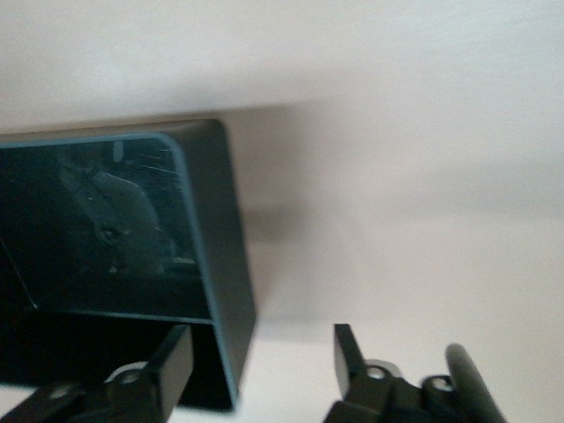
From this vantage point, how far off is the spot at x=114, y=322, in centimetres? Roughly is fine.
Roughly 36 centimetres from the viewpoint.
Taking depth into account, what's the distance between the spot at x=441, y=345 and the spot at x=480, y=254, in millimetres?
I'd say 109 millimetres.
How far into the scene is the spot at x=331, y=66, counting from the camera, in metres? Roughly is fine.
Around 0.25 metres.
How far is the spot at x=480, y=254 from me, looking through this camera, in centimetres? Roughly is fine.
Around 29 centimetres.
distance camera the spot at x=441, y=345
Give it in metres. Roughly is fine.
The spot at x=441, y=345 sits about 0.34 metres away.
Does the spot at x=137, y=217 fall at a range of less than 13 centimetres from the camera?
no
